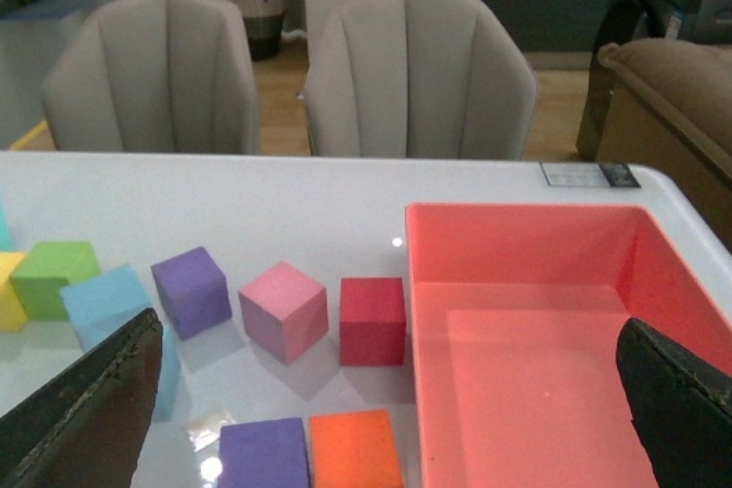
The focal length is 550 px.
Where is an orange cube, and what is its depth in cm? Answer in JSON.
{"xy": [358, 477], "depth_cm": 37.1}
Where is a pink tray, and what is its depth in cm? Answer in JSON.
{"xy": [527, 293], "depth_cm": 61.4}
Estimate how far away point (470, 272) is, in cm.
62.1
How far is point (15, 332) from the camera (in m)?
0.581
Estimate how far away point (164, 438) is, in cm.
47.8
